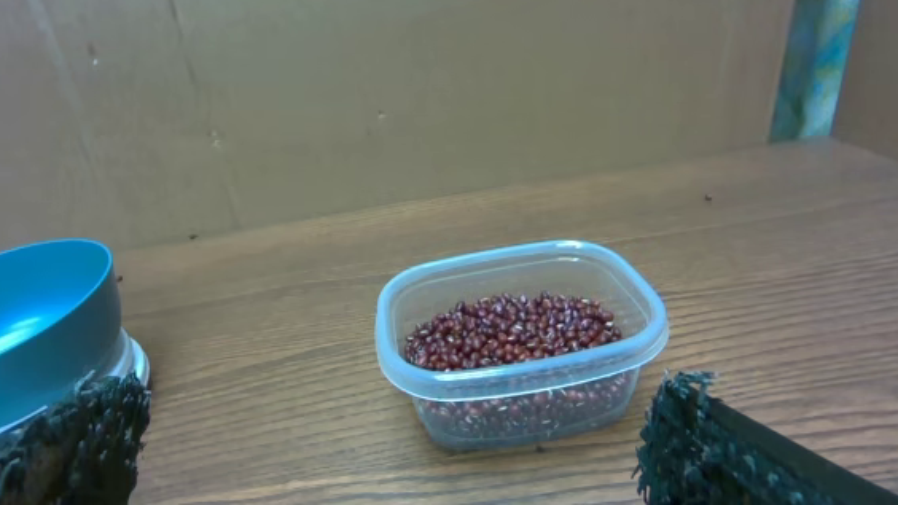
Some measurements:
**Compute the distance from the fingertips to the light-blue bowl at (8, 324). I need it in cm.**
about 43.4 cm

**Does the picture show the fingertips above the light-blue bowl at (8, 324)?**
no

